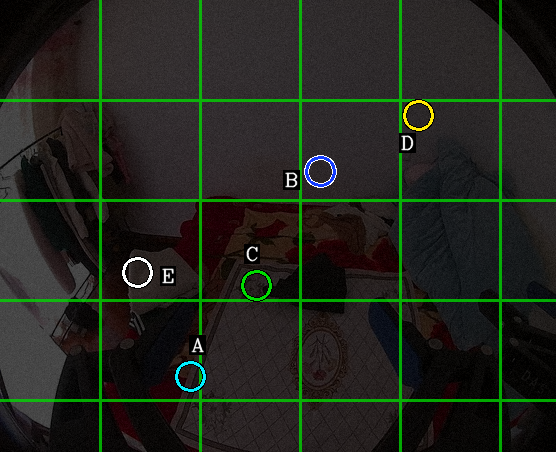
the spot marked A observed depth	53.0 centimeters
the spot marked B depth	116.4 centimeters
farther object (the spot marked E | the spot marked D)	the spot marked D
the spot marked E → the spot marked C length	48.1 centimeters
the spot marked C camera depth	85.9 centimeters
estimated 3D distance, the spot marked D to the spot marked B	67.0 centimeters
